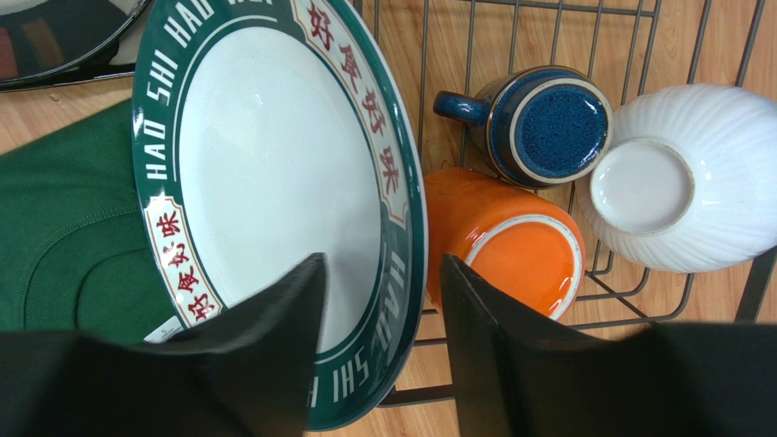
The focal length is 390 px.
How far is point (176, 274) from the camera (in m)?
0.201
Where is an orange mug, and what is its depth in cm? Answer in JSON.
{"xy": [505, 241], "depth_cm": 18.7}
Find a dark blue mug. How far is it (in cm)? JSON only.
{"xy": [547, 128], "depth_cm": 18.8}
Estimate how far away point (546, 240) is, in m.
0.192
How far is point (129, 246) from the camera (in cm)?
23.2
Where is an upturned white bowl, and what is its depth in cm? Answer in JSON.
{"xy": [692, 177], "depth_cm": 20.3}
